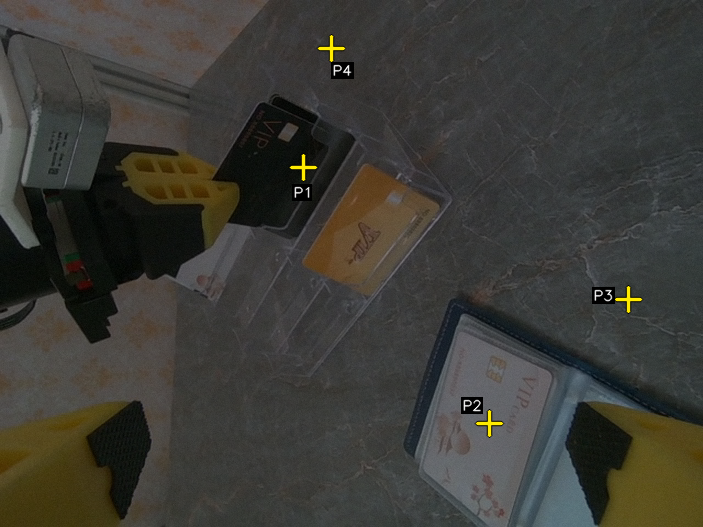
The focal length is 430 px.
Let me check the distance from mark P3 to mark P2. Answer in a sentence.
In the real scene, mark P3 and mark P2 are separated by 88 millimeters, point to point.
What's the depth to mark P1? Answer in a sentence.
Mark P1 is at a depth of 265 millimeters.
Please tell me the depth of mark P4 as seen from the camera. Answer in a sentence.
The distance between the lens and mark P4 is 378 millimeters.
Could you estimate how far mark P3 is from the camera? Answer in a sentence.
Measured from the camera, mark P3 is 182 millimeters away.
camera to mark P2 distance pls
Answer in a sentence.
The camera is separated from mark P2 by 214 millimeters.
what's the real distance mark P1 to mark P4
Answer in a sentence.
The real-world distance between mark P1 and mark P4 is approximately 173 millimeters.
